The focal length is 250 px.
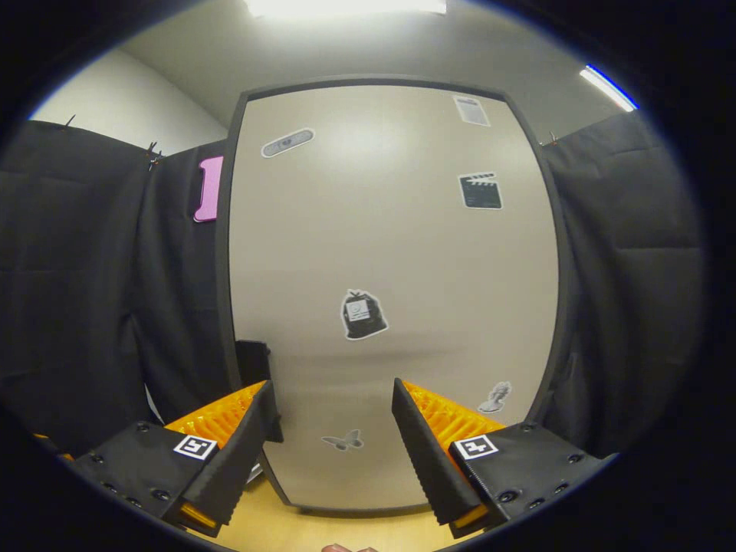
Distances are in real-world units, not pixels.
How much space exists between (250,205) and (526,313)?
292 millimetres

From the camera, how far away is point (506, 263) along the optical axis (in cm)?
20.6

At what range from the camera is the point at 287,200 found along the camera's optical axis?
0.655 ft

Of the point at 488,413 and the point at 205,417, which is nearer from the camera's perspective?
the point at 205,417

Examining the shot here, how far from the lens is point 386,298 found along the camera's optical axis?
0.20 m

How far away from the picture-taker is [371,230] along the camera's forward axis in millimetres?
203

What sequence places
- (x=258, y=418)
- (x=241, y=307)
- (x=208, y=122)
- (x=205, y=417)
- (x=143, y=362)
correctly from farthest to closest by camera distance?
(x=208, y=122) > (x=143, y=362) > (x=241, y=307) > (x=258, y=418) > (x=205, y=417)

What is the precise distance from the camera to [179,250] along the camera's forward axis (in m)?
0.81

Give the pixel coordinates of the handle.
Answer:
(252, 361)

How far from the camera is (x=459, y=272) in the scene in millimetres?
205

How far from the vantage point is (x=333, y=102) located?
0.667ft

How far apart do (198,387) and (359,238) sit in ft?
3.67

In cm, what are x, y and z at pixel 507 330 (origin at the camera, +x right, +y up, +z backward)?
(14.0, -5.9, -20.6)

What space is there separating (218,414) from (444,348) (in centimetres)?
18.6

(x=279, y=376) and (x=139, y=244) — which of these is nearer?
(x=279, y=376)

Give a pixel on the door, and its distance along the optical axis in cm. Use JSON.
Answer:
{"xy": [395, 253], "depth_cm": 20.3}

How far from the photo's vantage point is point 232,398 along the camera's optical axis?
0.339 ft

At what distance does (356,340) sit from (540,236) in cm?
22.3

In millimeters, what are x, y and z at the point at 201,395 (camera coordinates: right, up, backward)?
(-738, -623, -789)
